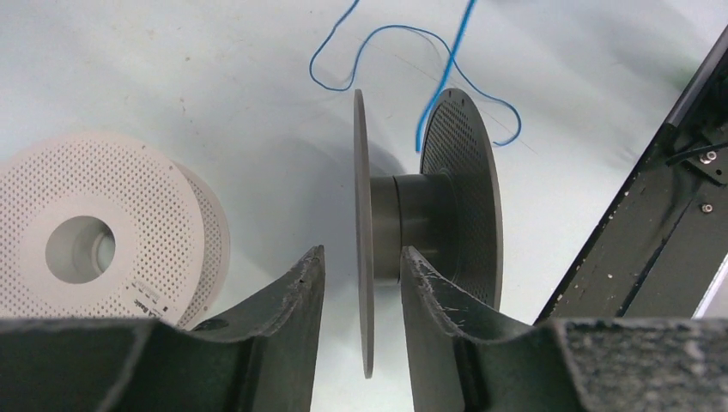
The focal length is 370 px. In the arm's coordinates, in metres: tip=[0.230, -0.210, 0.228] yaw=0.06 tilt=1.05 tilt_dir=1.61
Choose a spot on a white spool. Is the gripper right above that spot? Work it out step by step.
White spool: pixel (94, 189)
Going straight down, the gripper lands at: (358, 265)
Offset right in the picture ≈ -0.218 m
Offset up in the picture ≈ 0.062 m
Picture right, in the arm's axes = (cos(yaw), sin(yaw)) = (cos(0.06), sin(0.06)) = (0.998, 0.060)
Picture up, in the arm's axes = (-sin(yaw), cos(yaw)) = (-0.060, 0.998)
Move = offset right × picture right + offset up × picture up = -0.218 × (0.998, 0.060) + 0.062 × (-0.060, 0.998) = (-0.221, 0.049) m
Goal = tip + move = (0.230, -0.210) + (-0.221, 0.049) = (0.009, -0.161) m
Distance to move = √((-0.221)² + 0.049²) = 0.226 m
Lined up (within 0.02 m)? 0.226 ≥ 0.02, so no
